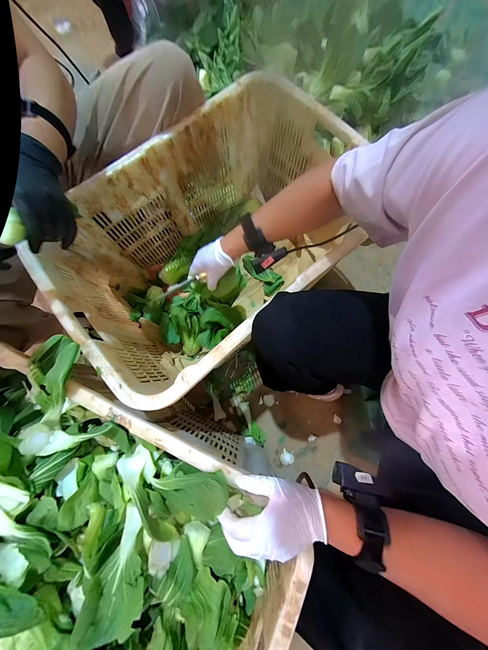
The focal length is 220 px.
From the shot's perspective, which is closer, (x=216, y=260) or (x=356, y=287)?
(x=216, y=260)

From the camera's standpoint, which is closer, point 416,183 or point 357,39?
point 416,183

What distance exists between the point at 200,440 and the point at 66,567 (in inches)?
9.96

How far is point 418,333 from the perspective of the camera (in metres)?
0.223

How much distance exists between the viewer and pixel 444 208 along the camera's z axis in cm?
17.2

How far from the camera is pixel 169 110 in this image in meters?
0.432

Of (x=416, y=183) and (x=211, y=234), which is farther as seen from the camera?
(x=211, y=234)

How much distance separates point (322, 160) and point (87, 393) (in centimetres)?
70.3

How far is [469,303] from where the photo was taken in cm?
17.6

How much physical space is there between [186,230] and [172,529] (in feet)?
2.375

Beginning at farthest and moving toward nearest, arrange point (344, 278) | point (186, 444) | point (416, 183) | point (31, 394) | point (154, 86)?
point (344, 278), point (154, 86), point (31, 394), point (186, 444), point (416, 183)

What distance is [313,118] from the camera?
0.470 meters

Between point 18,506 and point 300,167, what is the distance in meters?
0.899

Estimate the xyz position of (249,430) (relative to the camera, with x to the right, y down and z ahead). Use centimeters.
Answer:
(1.6, 31.4, 64.9)

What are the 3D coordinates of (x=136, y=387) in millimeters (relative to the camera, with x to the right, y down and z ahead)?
(-180, 104, 367)

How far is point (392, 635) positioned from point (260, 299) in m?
0.677

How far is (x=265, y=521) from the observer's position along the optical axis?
0.267 m

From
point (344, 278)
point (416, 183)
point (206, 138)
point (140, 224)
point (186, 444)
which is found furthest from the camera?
point (344, 278)

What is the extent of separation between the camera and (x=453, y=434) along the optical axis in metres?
0.218

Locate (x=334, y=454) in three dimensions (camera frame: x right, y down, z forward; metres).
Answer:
(0.268, 0.382, 0.646)

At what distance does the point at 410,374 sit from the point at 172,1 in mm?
1221

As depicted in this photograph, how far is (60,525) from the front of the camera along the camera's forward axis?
12.74 inches

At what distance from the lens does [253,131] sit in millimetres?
587
